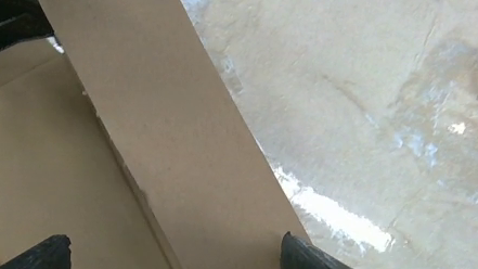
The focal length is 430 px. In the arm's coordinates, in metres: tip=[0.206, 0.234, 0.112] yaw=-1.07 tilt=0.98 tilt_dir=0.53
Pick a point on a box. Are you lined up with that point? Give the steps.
Box: at (139, 162)
Spot straight below the gripper: (173, 244)
Error right in the image ~ -0.012 m
Error up in the image ~ 0.030 m
Image right, in the arm's axes = (cos(yaw), sin(yaw)) = (cos(-1.07), sin(-1.07)) = (0.480, -0.877)
Image up, in the arm's axes = (-sin(yaw), cos(yaw)) = (0.877, 0.480)
Move = error right * image right + error up * image up = -0.012 * (0.480, -0.877) + 0.030 * (0.877, 0.480) = (0.021, 0.025) m
Target = tip + move = (0.206, 0.234) + (0.021, 0.025) = (0.227, 0.259) m
Length of the move = sqrt(0.021**2 + 0.025**2) = 0.033 m
Lined up (within 0.02 m)? 0.033 >= 0.02, so no
